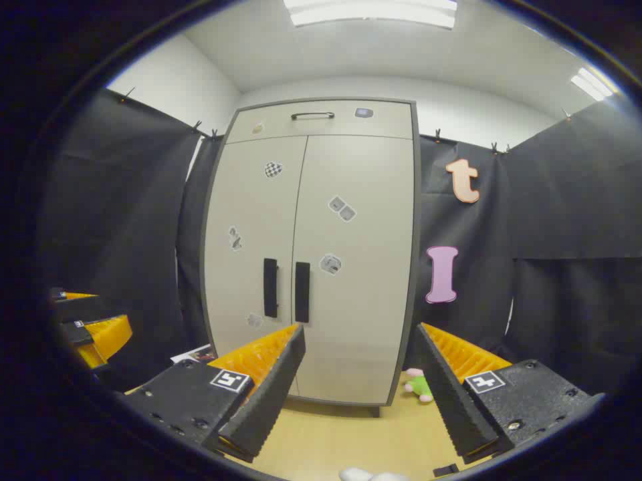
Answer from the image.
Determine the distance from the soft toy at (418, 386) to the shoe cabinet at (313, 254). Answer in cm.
69.5
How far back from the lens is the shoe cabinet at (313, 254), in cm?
51.0
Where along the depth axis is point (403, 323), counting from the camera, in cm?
45.3
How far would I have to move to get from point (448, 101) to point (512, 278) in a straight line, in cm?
166.3
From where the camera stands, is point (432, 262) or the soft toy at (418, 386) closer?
soft toy at (418, 386)
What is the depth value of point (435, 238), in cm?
104.0
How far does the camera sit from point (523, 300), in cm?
78.6
